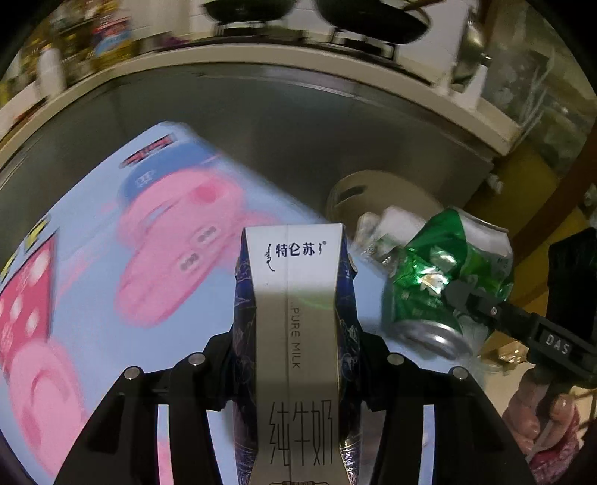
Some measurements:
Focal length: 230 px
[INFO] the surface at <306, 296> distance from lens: 0.088 m.
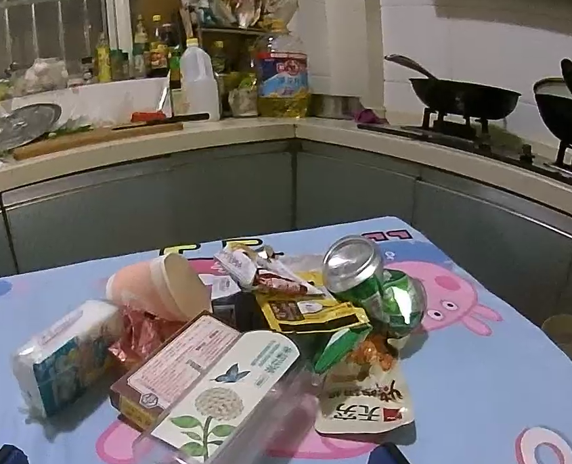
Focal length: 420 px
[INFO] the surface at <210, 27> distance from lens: 1.303 m.
